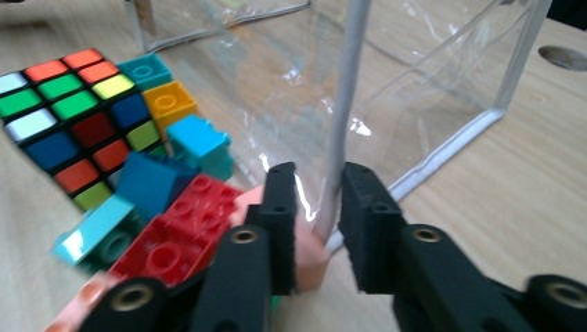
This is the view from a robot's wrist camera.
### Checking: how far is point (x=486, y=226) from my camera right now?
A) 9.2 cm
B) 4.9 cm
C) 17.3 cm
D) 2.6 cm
C) 17.3 cm

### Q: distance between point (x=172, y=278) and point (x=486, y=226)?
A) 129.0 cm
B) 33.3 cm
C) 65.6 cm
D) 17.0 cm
D) 17.0 cm

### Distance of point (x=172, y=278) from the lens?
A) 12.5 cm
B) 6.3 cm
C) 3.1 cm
A) 12.5 cm

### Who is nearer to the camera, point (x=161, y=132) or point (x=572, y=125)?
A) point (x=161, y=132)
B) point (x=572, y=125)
A) point (x=161, y=132)

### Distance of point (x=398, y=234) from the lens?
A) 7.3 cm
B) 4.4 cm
A) 7.3 cm

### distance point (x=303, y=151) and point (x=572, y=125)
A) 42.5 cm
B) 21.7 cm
B) 21.7 cm

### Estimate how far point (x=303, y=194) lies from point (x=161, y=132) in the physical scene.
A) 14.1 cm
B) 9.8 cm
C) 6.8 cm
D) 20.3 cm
B) 9.8 cm

